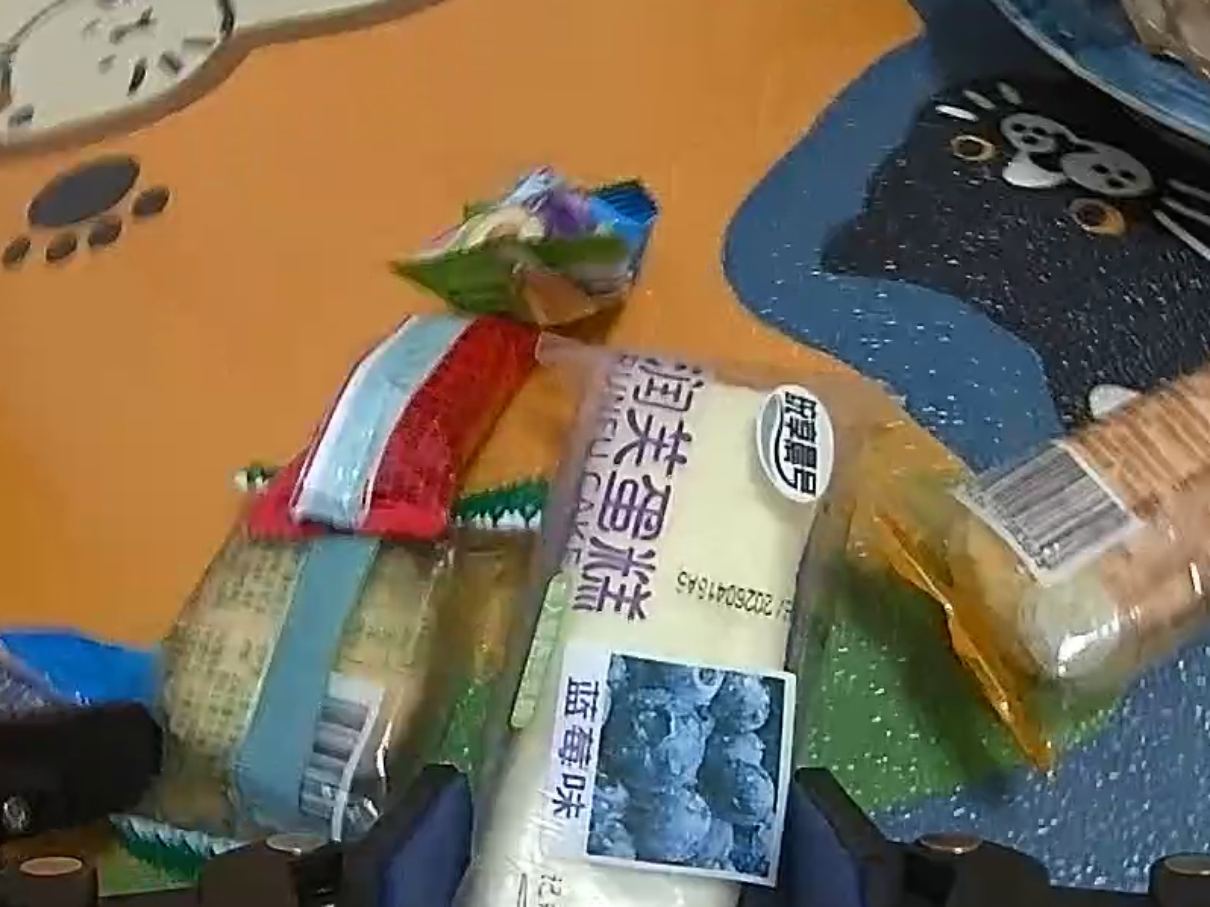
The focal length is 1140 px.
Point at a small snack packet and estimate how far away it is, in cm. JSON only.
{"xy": [552, 249], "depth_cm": 19.9}
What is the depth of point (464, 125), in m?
0.278
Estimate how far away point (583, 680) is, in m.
0.151
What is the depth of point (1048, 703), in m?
0.157
